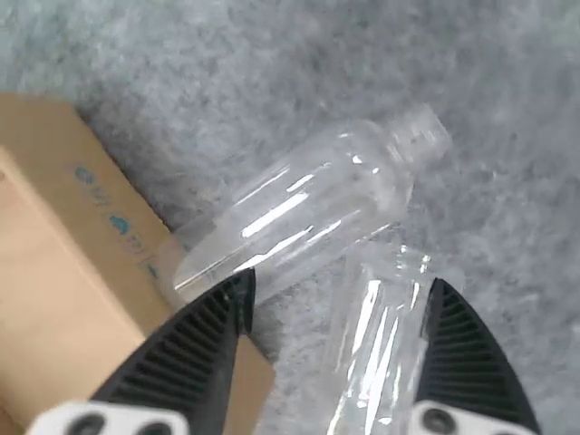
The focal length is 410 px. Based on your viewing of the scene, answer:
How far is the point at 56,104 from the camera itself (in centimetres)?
17.5

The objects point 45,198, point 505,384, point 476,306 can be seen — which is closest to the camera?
point 505,384

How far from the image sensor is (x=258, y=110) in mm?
171

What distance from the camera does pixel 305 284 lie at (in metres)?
0.183

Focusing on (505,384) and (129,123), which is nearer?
(505,384)

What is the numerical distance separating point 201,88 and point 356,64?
0.216 ft

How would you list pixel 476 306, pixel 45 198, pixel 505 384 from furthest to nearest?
pixel 476 306 → pixel 45 198 → pixel 505 384

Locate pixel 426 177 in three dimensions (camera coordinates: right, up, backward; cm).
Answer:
(5.1, 1.6, -16.2)

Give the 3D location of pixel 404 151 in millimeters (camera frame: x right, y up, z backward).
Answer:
(42, 26, -162)

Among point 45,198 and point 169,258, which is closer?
point 45,198

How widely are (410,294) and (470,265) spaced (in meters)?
0.027

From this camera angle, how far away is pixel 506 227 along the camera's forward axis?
0.160 metres

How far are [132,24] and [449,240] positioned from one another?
0.161 m

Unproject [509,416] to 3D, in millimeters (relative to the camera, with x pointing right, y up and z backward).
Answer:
(40, -37, -77)

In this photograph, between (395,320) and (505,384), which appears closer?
(505,384)

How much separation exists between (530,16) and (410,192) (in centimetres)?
7.4

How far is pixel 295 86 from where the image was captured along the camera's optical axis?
0.166 metres

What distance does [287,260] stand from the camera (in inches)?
7.17

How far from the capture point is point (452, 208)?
0.163m

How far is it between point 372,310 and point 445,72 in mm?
101

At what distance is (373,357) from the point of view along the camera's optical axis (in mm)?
183

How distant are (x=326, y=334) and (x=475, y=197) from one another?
87mm

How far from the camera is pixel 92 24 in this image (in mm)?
180
